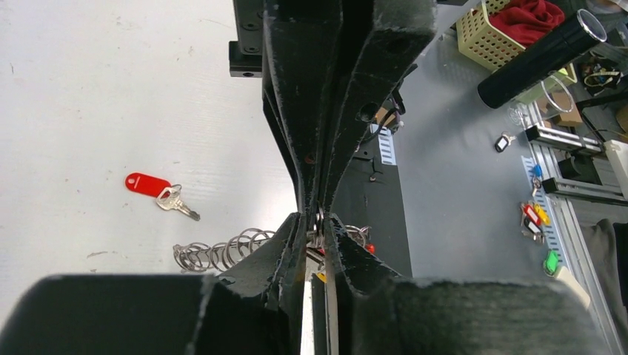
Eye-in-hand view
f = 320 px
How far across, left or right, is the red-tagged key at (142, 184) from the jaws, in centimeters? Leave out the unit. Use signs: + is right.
-19.9
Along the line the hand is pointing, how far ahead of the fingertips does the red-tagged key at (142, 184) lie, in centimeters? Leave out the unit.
14.5
